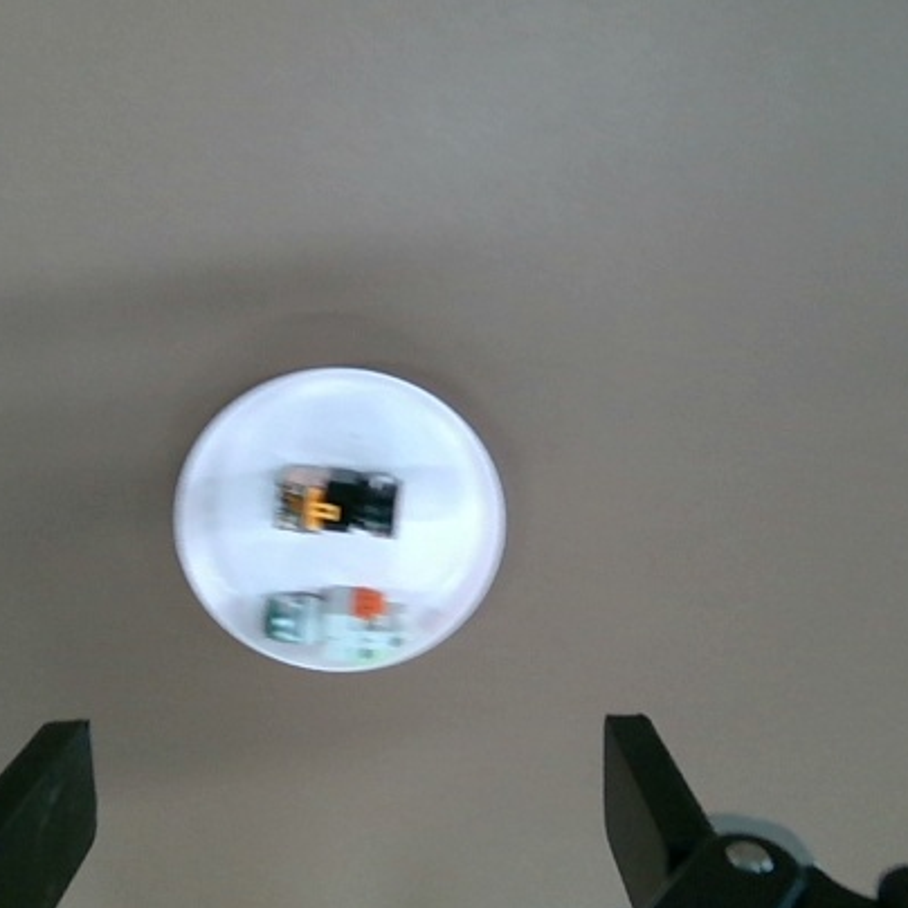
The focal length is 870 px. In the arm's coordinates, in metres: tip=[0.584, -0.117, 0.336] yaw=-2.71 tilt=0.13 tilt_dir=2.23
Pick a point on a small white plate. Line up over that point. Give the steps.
Small white plate: pixel (347, 419)
Going straight down, the gripper lands at: (362, 382)
Gap right in the image ~ -0.009 m
Gap up in the image ~ -0.022 m
Image right, in the arm's axes = (cos(yaw), sin(yaw)) = (cos(-2.71), sin(-2.71)) = (-0.908, -0.418)
Image up, in the arm's axes = (-sin(yaw), cos(yaw)) = (0.418, -0.908)
Move = gap right * image right + gap up * image up = -0.009 * (-0.908, -0.418) + (-0.022) * (0.418, -0.908) = (-0.001, 0.024) m
Goal = tip + move = (0.584, -0.117) + (-0.001, 0.024) = (0.583, -0.093) m
Length of the move = sqrt((-0.001)**2 + 0.024**2) = 0.024 m
Lined up before moving (within 0.02 m)? 0.024 >= 0.02, so no
